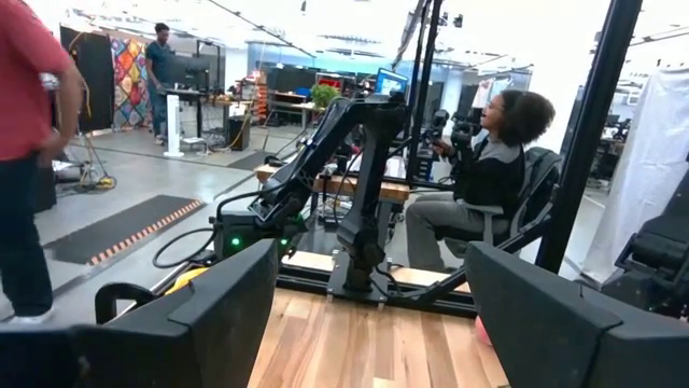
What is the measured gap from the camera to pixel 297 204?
0.580 m

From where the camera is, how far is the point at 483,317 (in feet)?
0.311

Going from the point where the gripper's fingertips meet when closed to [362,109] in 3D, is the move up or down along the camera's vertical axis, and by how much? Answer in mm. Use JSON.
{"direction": "up", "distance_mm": 171}

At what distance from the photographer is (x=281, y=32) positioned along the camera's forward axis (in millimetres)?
5116

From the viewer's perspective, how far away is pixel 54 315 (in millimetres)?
1750

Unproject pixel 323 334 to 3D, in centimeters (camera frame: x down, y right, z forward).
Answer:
(24.4, -4.1, 61.6)

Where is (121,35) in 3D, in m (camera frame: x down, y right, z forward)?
(-2.304, -3.215, 4.913)

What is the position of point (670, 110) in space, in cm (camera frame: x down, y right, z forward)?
(-60.0, 225.4, 240.1)

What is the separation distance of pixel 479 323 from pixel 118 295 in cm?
65.5

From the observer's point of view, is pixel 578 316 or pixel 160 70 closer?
pixel 578 316

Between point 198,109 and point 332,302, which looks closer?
point 332,302

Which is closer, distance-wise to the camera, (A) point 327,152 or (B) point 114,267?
(A) point 327,152

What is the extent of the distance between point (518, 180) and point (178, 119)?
186.98 inches

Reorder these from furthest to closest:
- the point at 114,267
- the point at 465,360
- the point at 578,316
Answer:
the point at 114,267
the point at 465,360
the point at 578,316

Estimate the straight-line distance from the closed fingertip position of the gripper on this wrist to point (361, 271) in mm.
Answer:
625

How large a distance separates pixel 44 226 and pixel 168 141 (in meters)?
2.637

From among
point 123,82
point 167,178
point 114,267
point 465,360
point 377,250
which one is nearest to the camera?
point 465,360

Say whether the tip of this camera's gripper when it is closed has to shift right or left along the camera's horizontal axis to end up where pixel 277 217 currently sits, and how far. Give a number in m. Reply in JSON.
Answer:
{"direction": "left", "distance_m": 0.123}

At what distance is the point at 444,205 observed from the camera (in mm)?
1896

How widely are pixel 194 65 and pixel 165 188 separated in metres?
2.279

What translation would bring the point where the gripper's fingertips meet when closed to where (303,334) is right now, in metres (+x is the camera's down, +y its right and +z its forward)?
(0.223, -0.086, 0.501)

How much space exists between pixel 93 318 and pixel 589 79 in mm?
2223

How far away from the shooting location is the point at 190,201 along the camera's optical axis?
343.1 centimetres

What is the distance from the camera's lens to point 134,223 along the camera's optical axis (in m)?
2.824

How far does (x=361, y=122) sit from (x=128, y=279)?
210.8 centimetres

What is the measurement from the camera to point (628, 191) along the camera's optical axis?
8.553 feet

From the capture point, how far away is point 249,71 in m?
5.382
